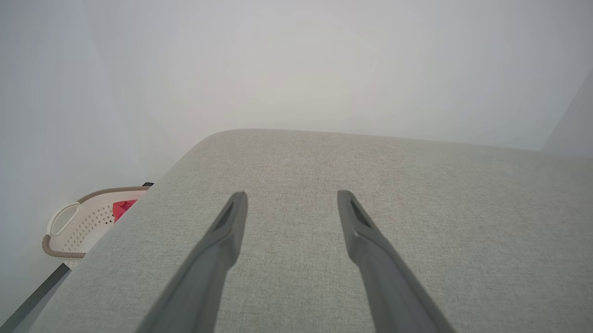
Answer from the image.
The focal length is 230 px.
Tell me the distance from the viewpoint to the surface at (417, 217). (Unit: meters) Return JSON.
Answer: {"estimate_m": 0.257}
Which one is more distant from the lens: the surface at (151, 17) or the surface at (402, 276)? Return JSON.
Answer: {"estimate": "surface at (151, 17)"}
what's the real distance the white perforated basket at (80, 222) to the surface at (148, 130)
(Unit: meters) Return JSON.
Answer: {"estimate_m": 0.338}
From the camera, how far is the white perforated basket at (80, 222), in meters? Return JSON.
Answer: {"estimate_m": 0.609}
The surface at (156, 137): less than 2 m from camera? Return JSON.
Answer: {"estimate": true}
